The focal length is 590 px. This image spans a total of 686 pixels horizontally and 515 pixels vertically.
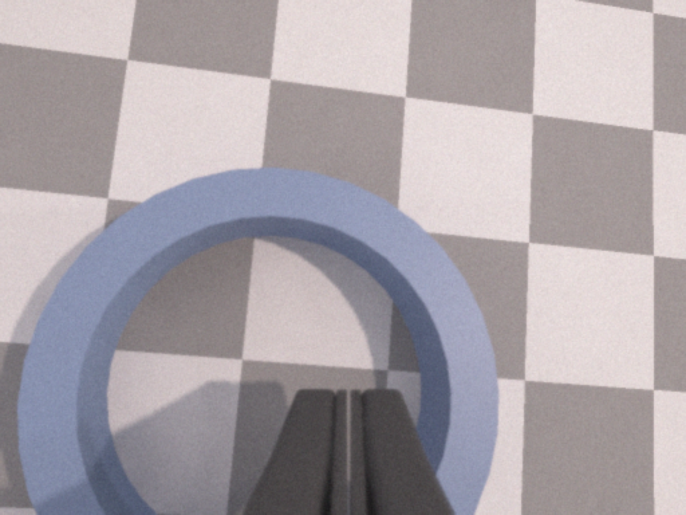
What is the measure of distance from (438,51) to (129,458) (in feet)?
0.430

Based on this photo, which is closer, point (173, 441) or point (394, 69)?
point (173, 441)

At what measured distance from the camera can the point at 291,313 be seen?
0.482 feet

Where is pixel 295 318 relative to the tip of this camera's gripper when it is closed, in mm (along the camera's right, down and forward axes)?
(-13, -19, 37)

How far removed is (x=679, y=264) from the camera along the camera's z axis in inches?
6.44

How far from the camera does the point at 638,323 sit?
0.159m

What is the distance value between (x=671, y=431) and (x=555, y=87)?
0.323 ft

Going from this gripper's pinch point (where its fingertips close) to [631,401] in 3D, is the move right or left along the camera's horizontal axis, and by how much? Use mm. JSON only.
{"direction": "right", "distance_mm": 76}

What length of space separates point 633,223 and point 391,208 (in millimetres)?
78

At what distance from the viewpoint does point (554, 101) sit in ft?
0.542

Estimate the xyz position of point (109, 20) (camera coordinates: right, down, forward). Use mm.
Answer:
(-60, -61, 151)

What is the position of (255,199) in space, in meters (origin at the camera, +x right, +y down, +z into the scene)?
(-0.019, -0.012, 0.125)

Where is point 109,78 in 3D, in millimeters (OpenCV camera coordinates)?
(-59, -45, 149)

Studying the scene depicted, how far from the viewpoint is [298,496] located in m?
0.077

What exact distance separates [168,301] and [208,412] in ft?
0.094

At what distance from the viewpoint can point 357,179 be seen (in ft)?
0.506

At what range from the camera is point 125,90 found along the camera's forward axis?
0.149m

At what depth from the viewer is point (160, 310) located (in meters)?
0.143

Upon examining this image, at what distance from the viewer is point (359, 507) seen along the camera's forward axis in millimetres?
75

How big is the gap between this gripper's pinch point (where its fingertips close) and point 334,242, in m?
0.049

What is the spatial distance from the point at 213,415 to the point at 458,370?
0.195ft

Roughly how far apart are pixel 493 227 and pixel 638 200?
4.4 cm
